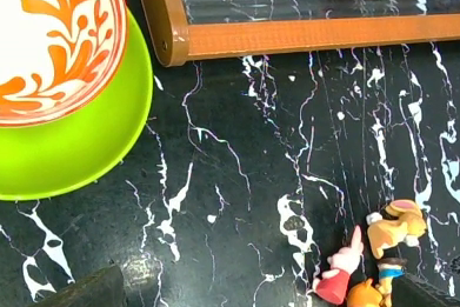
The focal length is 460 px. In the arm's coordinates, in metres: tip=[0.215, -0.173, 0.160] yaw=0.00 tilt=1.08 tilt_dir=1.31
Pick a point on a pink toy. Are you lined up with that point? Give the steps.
Pink toy: at (330, 287)
Where the gripper would land if lowered vertically: (155, 285)
Gap right in the image ≈ 0.116 m
Gap up in the image ≈ 0.001 m
Image right, in the arm's axes = (cos(yaw), sin(yaw)) = (cos(0.00), sin(0.00)) = (1.000, 0.000)
Image up, in the arm's axes = (-sin(yaw), cos(yaw)) = (0.000, 1.000)
Move = gap right * image right + gap up * image up = 0.116 * (1.000, 0.000) + 0.001 * (0.000, 1.000) = (0.116, 0.001) m
Target = tip + move = (0.215, -0.173) + (0.116, 0.001) = (0.331, -0.172) m
Length of the move = sqrt(0.116^2 + 0.001^2) = 0.116 m
Lined up (within 0.02 m)? 0.116 >= 0.02, so no
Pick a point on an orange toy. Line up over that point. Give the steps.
Orange toy: at (406, 228)
Where the gripper would land if lowered vertically: (155, 285)
Gap right in the image ≈ 0.183 m
Gap up in the image ≈ 0.046 m
Image right, in the arm's axes = (cos(yaw), sin(yaw)) = (cos(0.00), sin(0.00)) = (1.000, 0.000)
Image up, in the arm's axes = (-sin(yaw), cos(yaw)) = (0.000, 1.000)
Move = gap right * image right + gap up * image up = 0.183 * (1.000, 0.000) + 0.046 * (0.000, 1.000) = (0.183, 0.046) m
Target = tip + move = (0.215, -0.173) + (0.183, 0.046) = (0.398, -0.127) m
Length of the move = sqrt(0.183^2 + 0.046^2) = 0.189 m
Lined up already (within 0.02 m)? 0.189 >= 0.02, so no
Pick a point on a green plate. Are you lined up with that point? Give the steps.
Green plate: at (47, 159)
Where the gripper would land if lowered vertically: (155, 285)
Gap right in the image ≈ -0.066 m
Gap up in the image ≈ 0.069 m
Image right, in the arm's axes = (cos(yaw), sin(yaw)) = (cos(0.00), sin(0.00)) = (1.000, 0.000)
Image up, in the arm's axes = (-sin(yaw), cos(yaw)) = (0.000, 1.000)
Move = gap right * image right + gap up * image up = -0.066 * (1.000, 0.000) + 0.069 * (0.000, 1.000) = (-0.066, 0.069) m
Target = tip + move = (0.215, -0.173) + (-0.066, 0.069) = (0.149, -0.104) m
Length of the move = sqrt((-0.066)^2 + 0.069^2) = 0.095 m
Lined up (within 0.02 m)? 0.095 >= 0.02, so no
